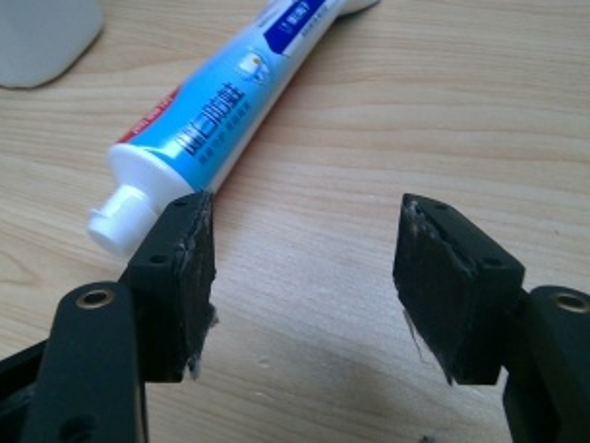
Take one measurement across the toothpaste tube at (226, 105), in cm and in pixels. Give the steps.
True size ≈ 2.9 cm
Edge pixels: (195, 74), (252, 131)
Size in the image = sqrt((252 - 195)^2 + (131 - 74)^2) = 81 px
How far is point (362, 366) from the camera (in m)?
0.126
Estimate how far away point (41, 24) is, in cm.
19.2
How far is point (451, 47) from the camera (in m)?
0.209
